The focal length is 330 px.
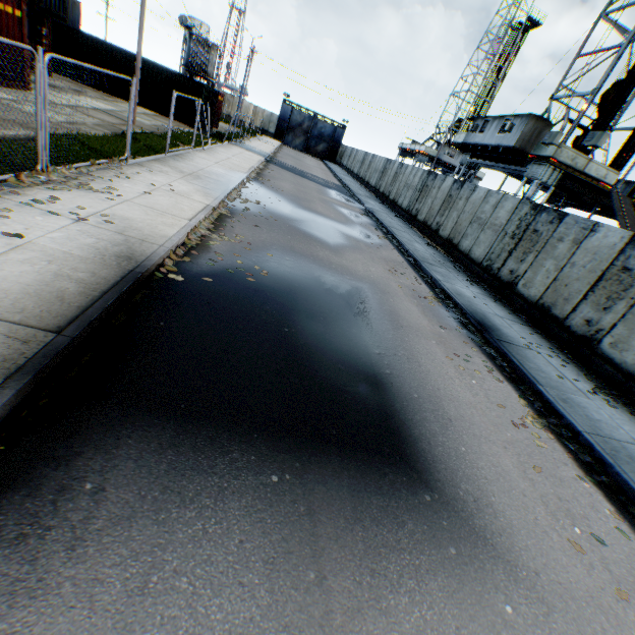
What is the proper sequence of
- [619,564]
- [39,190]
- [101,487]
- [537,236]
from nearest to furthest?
[101,487]
[619,564]
[39,190]
[537,236]

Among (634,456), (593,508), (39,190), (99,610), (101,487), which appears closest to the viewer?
(99,610)

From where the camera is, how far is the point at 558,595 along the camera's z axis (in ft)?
10.1

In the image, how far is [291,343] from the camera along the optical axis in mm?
5100

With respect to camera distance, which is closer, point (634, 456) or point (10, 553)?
point (10, 553)

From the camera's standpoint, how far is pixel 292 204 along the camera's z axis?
1455 centimetres

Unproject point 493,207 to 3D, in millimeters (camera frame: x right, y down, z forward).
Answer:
(7674, -4836, 14133)

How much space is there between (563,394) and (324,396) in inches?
218

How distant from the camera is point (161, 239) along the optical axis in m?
6.14

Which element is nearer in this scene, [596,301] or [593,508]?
[593,508]

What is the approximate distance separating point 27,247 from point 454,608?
629 centimetres

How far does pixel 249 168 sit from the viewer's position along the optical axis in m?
17.6

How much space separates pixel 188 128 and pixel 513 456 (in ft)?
88.8

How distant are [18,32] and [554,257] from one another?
70.0 ft

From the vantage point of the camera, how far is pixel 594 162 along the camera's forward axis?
1836 centimetres

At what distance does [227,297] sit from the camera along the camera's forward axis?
5.59 m

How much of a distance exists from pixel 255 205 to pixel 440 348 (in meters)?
8.48

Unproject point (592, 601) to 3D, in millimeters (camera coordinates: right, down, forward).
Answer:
(2672, 2757, 3145)

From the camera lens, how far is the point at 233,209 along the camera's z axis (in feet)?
34.2

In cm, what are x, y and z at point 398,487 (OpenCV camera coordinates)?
(87, 182, 348)

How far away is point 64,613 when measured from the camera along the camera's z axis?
1.91 meters

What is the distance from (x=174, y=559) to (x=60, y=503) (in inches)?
35.8
